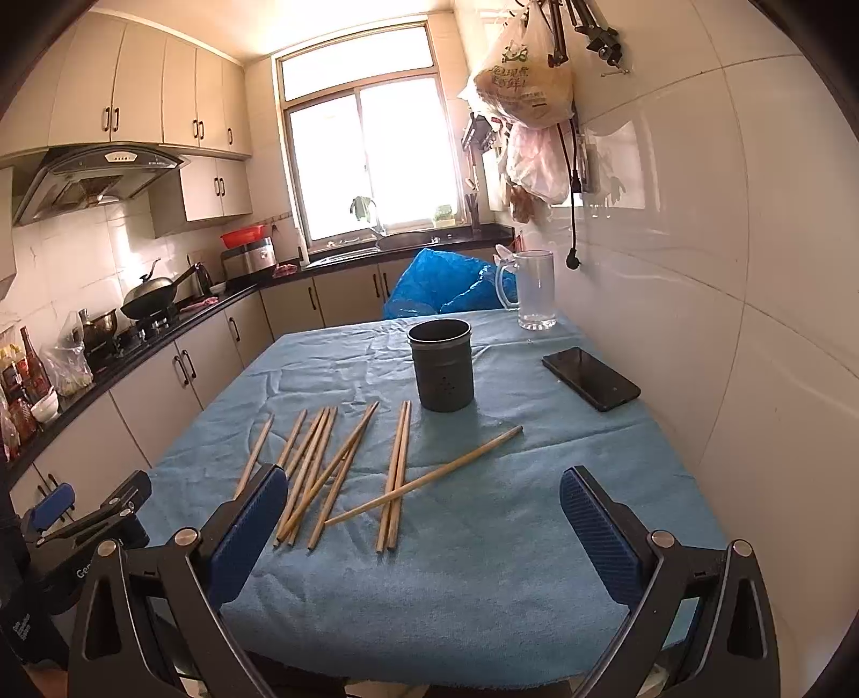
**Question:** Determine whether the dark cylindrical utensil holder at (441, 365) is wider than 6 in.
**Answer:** No

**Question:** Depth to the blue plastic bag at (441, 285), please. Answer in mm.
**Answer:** 1011 mm

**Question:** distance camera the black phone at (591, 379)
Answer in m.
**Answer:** 0.422 m

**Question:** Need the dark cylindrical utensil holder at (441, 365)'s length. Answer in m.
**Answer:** 0.125 m

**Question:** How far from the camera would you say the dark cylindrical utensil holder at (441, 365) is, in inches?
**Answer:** 15.6 in

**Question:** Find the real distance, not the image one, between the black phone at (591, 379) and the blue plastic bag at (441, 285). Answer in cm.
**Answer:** 67.7 cm

